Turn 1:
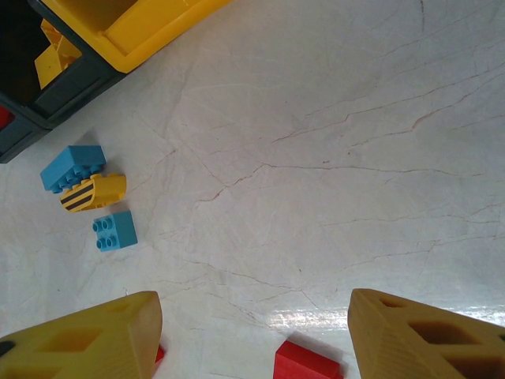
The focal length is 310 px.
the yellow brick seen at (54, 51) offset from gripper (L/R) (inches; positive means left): +6.7
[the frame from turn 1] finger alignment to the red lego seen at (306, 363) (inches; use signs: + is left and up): (-1.4, -4.4)
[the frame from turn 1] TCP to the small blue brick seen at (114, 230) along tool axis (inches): 6.4
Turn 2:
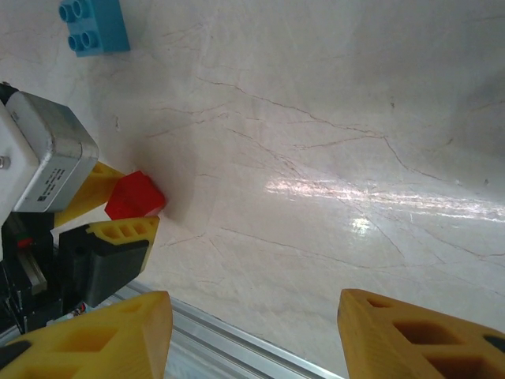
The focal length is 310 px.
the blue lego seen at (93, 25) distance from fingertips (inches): 7.1
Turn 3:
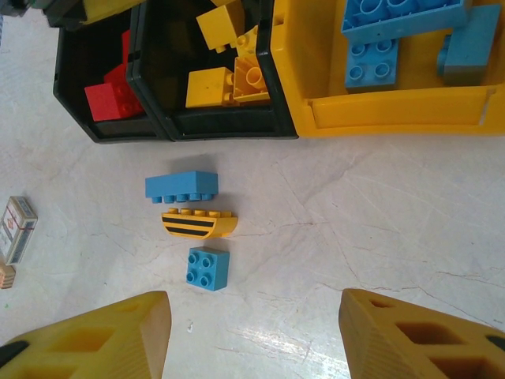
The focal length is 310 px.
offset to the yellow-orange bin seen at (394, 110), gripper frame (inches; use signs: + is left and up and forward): (-3.2, +1.4, +4.4)
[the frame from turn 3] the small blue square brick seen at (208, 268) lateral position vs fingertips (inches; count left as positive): +1.4
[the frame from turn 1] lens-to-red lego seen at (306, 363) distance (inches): 7.6
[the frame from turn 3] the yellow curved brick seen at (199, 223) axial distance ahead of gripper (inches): 6.0
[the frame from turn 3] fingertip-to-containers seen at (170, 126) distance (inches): 8.0
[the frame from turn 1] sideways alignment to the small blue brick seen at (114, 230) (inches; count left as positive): +4.8
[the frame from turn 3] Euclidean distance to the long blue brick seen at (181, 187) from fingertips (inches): 7.5
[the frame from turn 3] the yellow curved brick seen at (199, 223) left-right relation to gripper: left
